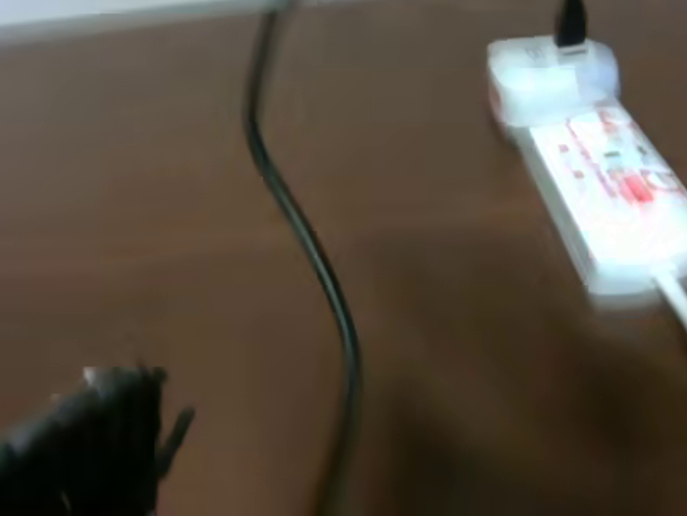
Question: how far r the fingers from the socket at pixel [604, 184]
No need to be exact. Write numbers in words.
Answer: two hundred six millimetres

